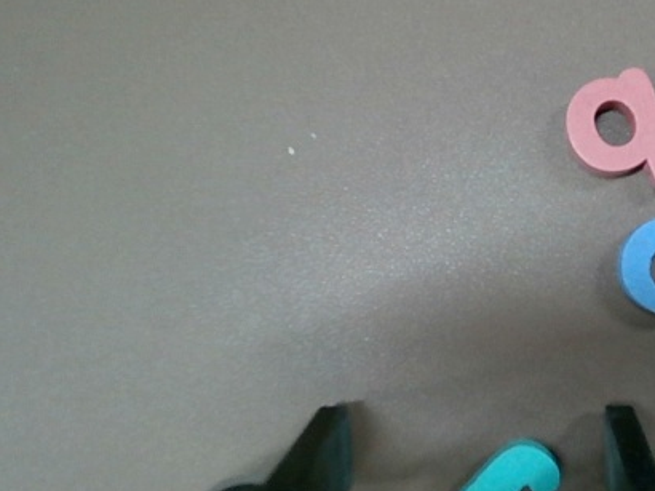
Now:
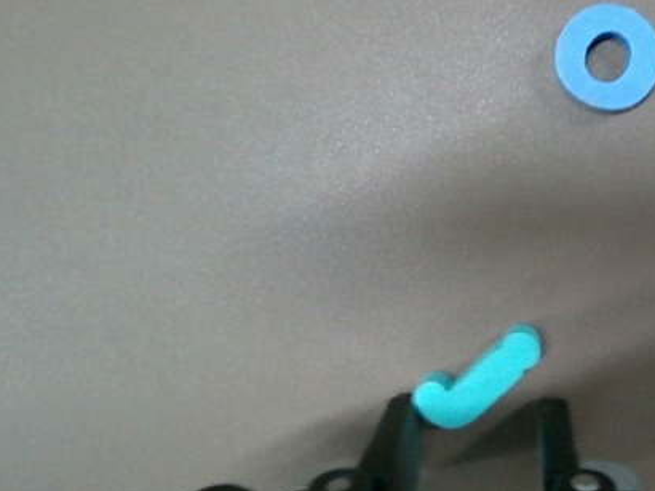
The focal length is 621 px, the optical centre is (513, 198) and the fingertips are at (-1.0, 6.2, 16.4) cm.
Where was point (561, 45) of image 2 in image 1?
[627, 254]
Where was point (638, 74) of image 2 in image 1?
out of view
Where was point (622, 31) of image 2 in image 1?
out of view
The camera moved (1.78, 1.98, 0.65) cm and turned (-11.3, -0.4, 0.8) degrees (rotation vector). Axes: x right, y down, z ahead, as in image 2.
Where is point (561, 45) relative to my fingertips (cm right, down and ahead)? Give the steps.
In image 1: (627, 254)
Lens distortion: small
With the camera's turn undone = (627, 254) rotated by (11.3, 0.4, -0.8) degrees = (632, 129)
Shift in y = 129 − 45 = 84 px
Pixels from centre = 129 − 198 = -69 px
Depth = (focal length × move down − pixels from centre × move ahead) / shift = (621 × 1.98 − (-69) × 0.65) / 84 = (1229.58 − (-44.85)) / 84 = 1274.43 / 84 = 15.2 cm
Right of the camera = (x − centre x) × depth / focal length = (561 − 513) × 15.2 / 621 = 1.2 cm
Down from the camera = (y − centre y) × depth / focal length = (45 − 198) × 15.2 / 621 = -3.7 cm
From the fingertips = (right, down, depth) − fingertips = (1.2, -3.7, 15.2) − (-1.0, 6.2, 16.4) = (2.2, -9.9, -1.2) cm
Is that point where the fingertips would close? no
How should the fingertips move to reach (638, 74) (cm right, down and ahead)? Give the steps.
In image 1: out of view, so can't triangulate
Estimated depth ≈ 14.7 cm
Right of the camera = (x − centre x) × depth / focal length = (638 − 513) × 14.7 / 621 = 3.0 cm
Down from the camera = (y − centre y) × depth / focal length = (74 − 198) × 14.7 / 621 = -2.9 cm
From the fingertips = (right, down, depth) − fingertips = (3.0, -2.9, 14.7) − (-1.0, 6.2, 16.4) = (4.0, -9.1, -1.7) cm
Is that point where the fingertips would close? no
